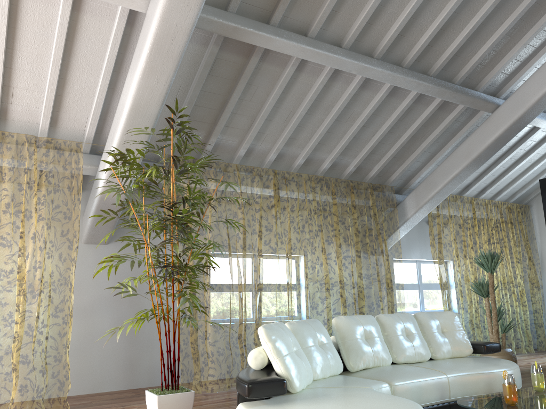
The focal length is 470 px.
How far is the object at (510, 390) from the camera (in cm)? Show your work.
Endpoints: (506, 370), (511, 405)
True span ≈ 20.1 cm
Apparent span = √((511 - 506)² + (405 - 370)²) = 35 px
Depth = focal length × true span / apparent span = 470 × 20.1 / 35 = 269.9 cm
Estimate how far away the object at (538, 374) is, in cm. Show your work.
Endpoints: (535, 361), (539, 391)
True span ≈ 19.7 cm
Apparent span = √((539 - 535)² + (391 - 361)²) = 30 px
Depth = focal length × true span / apparent span = 470 × 19.7 / 30 = 308.6 cm
